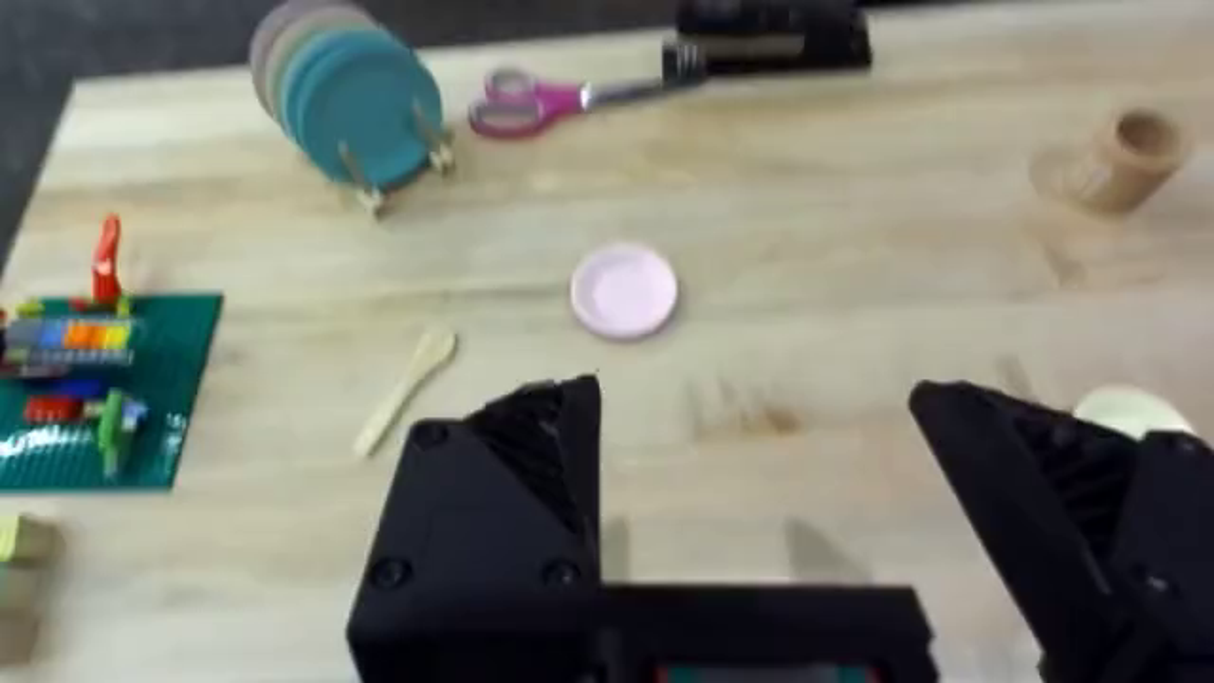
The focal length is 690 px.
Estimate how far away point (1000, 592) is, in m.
0.42
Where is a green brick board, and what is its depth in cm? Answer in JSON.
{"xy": [48, 452], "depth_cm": 49.4}
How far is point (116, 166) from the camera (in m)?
0.61
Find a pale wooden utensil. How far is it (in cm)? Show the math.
Position in the image: (437, 348)
Opposite edges: (363, 458), (449, 329)
Size in the image = √((449 - 363)² + (458 - 329)²) = 155 px
Physical size ≈ 11.1 cm
Depth = focal length × physical size / size in the image = 690 × 11.1 / 155 = 49.4 cm
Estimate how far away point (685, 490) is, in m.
0.46
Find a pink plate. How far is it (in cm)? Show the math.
Position in the image: (626, 283)
Opposite edges: (571, 291), (676, 291)
Size in the image = 676 - 571 = 105 px
Physical size ≈ 7.8 cm
Depth = focal length × physical size / size in the image = 690 × 7.8 / 105 = 51.3 cm
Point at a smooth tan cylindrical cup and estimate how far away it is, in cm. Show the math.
Position in the image: (1110, 177)
Opposite edges: (1098, 133), (1139, 206)
Size in the image = √((1139 - 1098)² + (206 - 133)²) = 84 px
Physical size ≈ 6.4 cm
Depth = focal length × physical size / size in the image = 690 × 6.4 / 84 = 52.6 cm
